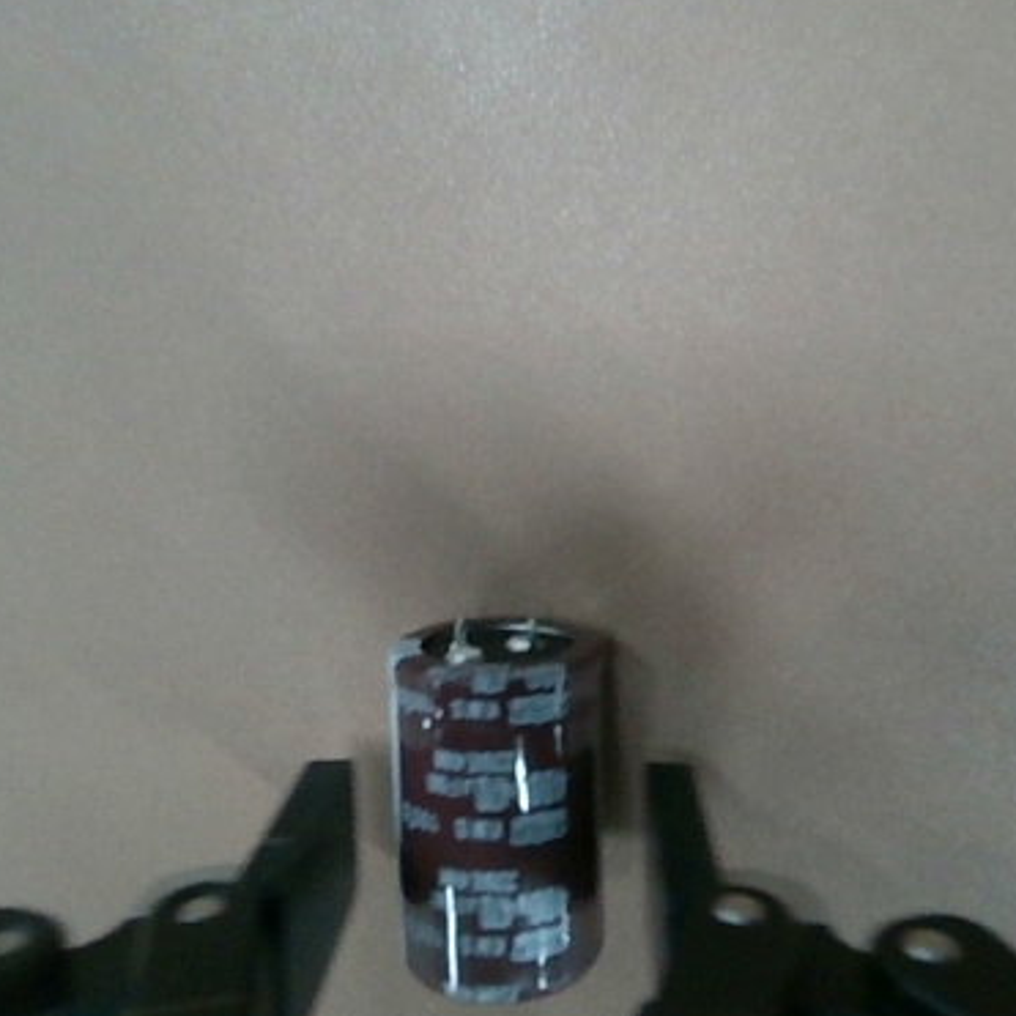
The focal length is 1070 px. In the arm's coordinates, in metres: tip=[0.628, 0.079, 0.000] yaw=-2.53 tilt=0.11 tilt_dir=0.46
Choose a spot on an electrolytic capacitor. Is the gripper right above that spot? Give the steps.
Electrolytic capacitor: pixel (494, 691)
Spot straight below the gripper: (495, 856)
Error right in the picture ≈ 0.005 m
Error up in the picture ≈ 0.033 m
Picture right, in the arm's axes = (cos(yaw), sin(yaw)) = (cos(-2.53), sin(-2.53)) = (-0.819, -0.574)
Picture up, in the arm's axes = (-sin(yaw), cos(yaw)) = (0.574, -0.819)
Move = error right × picture right + error up × picture up = 0.005 × (-0.819, -0.574) + 0.033 × (0.574, -0.819) = (0.015, -0.030) m
Goal = tip + move = (0.628, 0.079) + (0.015, -0.030) = (0.643, 0.049) m
Distance to move = √(0.015² + (-0.030)²) = 0.034 m
Lined up (within 0.02 m)? 0.034 ≥ 0.02, so no
